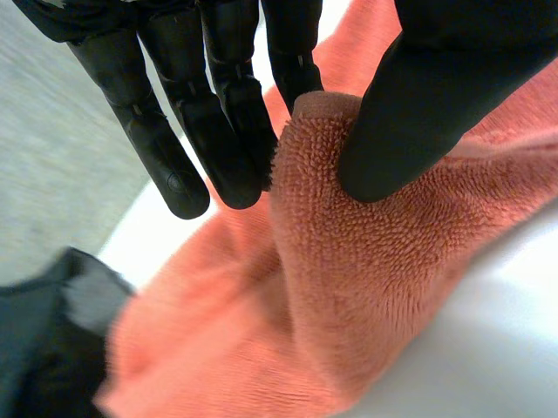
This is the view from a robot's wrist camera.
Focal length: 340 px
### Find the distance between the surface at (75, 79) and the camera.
56.5 centimeters.

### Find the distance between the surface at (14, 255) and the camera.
52.3 centimeters.

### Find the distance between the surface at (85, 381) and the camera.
23.8 centimeters.

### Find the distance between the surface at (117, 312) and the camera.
26.2 centimeters.

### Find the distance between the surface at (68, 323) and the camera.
25.0 centimeters.

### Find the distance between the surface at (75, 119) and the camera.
56.7 centimeters.

